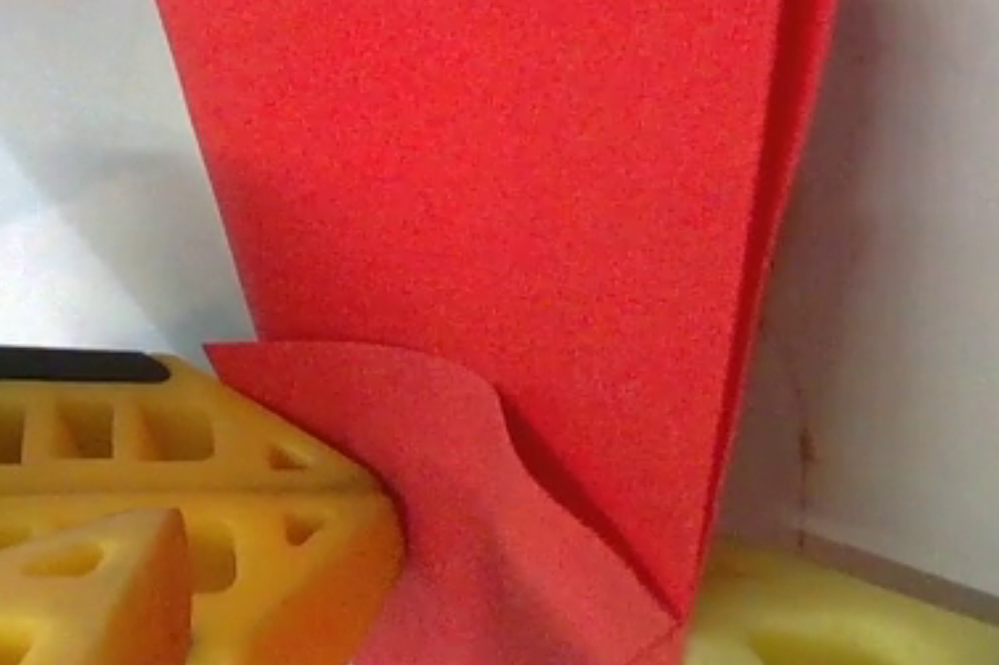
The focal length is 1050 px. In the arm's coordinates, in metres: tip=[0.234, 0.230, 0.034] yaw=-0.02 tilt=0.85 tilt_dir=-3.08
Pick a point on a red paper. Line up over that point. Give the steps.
Red paper: pixel (420, 419)
Spot straight below the gripper: (505, 480)
Offset right in the picture: about -0.013 m
Offset up in the picture: about -0.001 m
Picture right, in the arm's axes = (cos(yaw), sin(yaw)) = (cos(-0.02), sin(-0.02)) = (1.000, -0.020)
Picture up, in the arm's axes = (-sin(yaw), cos(yaw)) = (0.020, 1.000)
Move = offset right * picture right + offset up * picture up = -0.013 * (1.000, -0.020) + (-0.001) * (0.020, 1.000) = (-0.013, -0.001) m
Goal = tip + move = (0.234, 0.230) + (-0.013, -0.001) = (0.221, 0.229) m
Distance to move = sqrt((-0.013)^2 + (-0.001)^2) = 0.013 m
Lined up before moving (within 0.02 m)? 0.013 < 0.02, so yes
